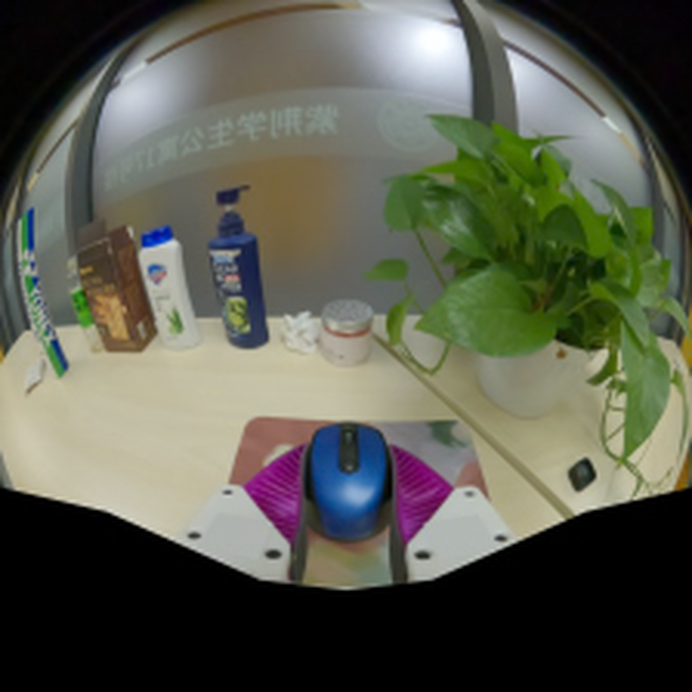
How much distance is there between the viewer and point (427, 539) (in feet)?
0.222

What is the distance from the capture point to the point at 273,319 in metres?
0.476

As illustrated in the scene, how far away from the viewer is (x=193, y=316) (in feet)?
1.273

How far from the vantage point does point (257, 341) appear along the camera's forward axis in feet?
1.303

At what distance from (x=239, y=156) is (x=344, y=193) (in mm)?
220

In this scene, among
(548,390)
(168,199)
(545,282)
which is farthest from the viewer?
(168,199)

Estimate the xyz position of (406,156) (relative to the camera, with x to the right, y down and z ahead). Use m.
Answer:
(0.108, -0.343, 0.393)

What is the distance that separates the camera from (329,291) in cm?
54.5

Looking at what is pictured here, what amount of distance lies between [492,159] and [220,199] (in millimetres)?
319

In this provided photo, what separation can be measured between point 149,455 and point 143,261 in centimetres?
27.3

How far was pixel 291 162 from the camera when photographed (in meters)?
0.400

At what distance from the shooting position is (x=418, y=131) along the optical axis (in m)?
0.362

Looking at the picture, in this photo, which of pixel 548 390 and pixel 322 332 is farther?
pixel 322 332

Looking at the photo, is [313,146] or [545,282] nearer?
[545,282]

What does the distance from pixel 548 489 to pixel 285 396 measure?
0.343 metres

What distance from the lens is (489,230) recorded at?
193mm

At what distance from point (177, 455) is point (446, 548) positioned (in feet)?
0.947

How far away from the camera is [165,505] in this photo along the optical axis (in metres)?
0.187

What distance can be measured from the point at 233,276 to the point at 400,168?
34.7 cm

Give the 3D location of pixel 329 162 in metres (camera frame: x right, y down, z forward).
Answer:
(-0.031, -0.328, 0.404)

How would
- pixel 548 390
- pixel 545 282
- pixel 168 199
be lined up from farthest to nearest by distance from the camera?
pixel 168 199
pixel 548 390
pixel 545 282

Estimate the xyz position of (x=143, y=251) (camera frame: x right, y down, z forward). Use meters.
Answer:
(-0.298, -0.137, 0.294)

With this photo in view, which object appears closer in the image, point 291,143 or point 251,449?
point 251,449
